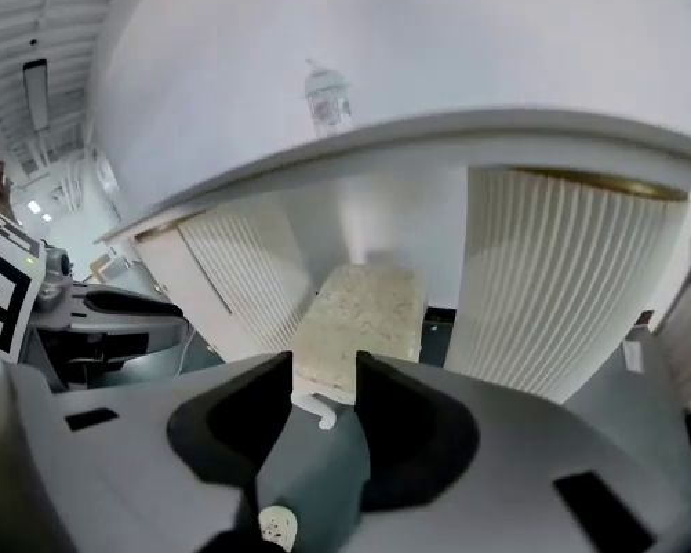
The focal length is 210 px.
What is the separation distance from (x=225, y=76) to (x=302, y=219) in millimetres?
646

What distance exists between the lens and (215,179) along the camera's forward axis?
135mm

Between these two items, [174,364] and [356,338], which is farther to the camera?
[174,364]

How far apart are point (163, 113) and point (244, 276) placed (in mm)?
1148

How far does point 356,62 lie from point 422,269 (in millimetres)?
683

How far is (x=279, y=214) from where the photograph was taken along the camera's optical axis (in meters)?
0.480

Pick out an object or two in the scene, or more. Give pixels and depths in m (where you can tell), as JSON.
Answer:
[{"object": "stool", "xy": [360, 316], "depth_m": 0.415}, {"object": "table", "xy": [508, 127]}]

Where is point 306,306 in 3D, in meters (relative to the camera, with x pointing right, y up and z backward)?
(-0.112, -0.090, -0.605)

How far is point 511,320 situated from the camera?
0.216m

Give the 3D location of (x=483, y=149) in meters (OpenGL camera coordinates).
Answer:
(0.061, 0.052, -0.072)

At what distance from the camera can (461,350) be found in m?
0.345

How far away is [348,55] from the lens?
1.235ft

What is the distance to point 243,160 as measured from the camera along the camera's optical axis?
70.1cm

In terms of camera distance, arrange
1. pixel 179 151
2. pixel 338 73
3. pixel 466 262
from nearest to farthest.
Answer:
pixel 466 262
pixel 338 73
pixel 179 151

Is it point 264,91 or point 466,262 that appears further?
point 264,91

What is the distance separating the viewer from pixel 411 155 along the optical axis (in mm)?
86

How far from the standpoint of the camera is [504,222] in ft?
0.569

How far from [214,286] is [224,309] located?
0.218 feet
